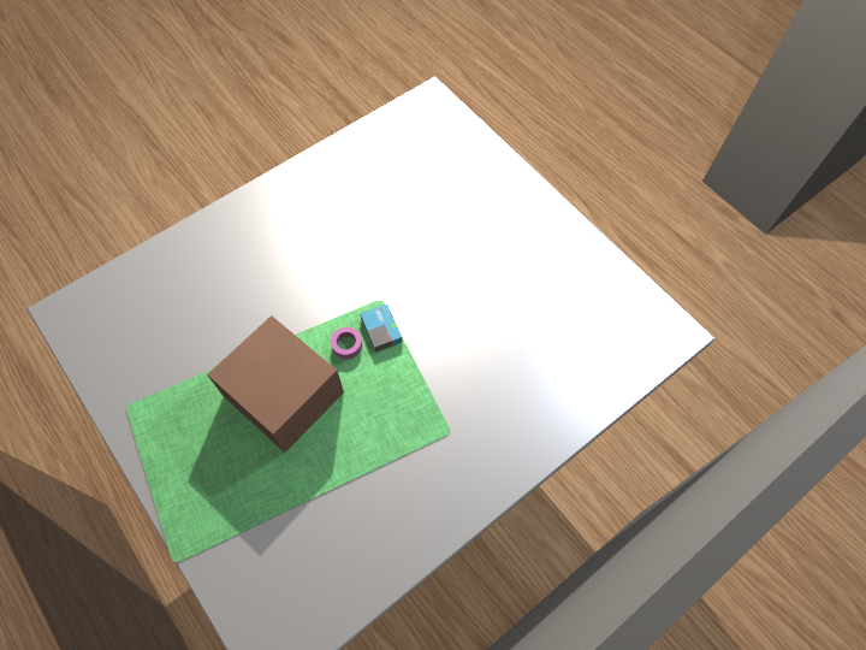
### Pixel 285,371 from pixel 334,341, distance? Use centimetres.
12.7 cm

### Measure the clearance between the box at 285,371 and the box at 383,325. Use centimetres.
8.5 cm

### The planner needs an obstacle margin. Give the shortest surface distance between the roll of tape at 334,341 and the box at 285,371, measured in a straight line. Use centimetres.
3.9 cm

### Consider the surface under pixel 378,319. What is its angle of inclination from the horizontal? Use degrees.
0°

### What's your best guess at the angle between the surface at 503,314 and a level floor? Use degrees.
0°

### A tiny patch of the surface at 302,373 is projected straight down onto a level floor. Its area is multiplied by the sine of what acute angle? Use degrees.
90°

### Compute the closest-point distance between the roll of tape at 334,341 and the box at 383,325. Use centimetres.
1.3 cm

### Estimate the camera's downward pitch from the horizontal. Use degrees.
63°

